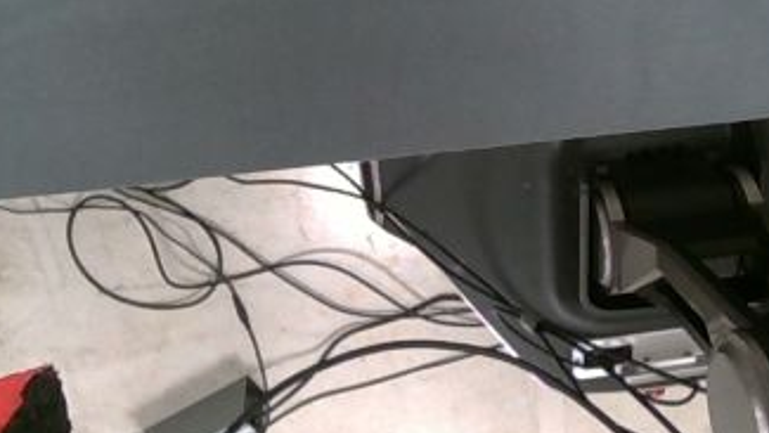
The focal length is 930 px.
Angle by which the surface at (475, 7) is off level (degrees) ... 0
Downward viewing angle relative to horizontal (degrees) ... 60
